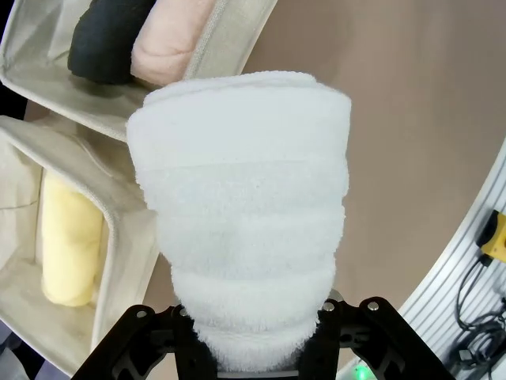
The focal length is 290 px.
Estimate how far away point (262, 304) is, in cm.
8.4
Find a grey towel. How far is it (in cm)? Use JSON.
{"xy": [106, 39], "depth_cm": 20.4}
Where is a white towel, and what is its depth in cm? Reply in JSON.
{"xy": [245, 221], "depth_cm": 7.9}
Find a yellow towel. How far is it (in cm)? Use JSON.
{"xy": [69, 245], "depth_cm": 28.3}
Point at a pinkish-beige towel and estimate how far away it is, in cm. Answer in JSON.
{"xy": [170, 43], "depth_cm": 19.8}
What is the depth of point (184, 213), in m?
0.082
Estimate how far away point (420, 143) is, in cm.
27.2
